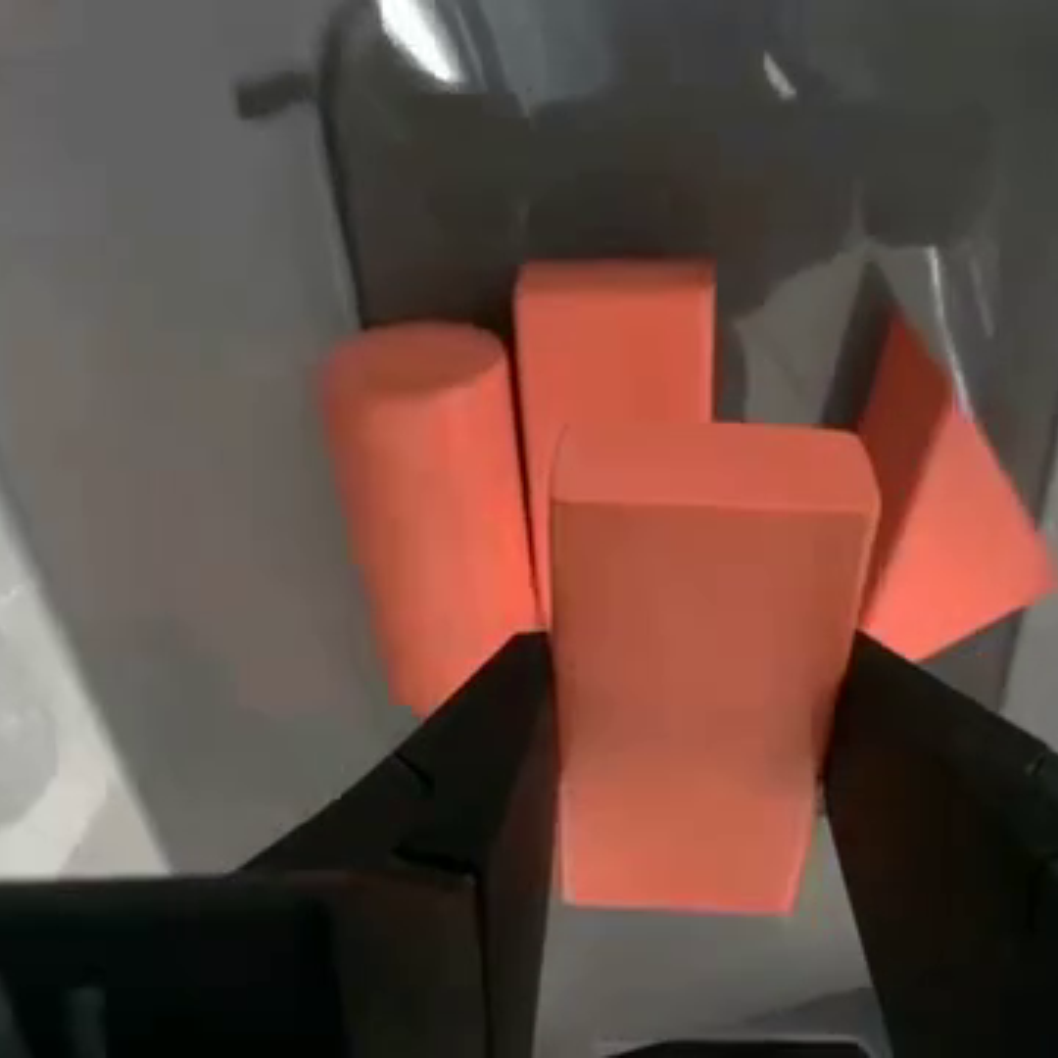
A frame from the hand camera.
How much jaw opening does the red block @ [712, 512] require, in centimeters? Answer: 2.8
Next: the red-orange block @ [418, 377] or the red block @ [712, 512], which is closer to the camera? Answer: red block
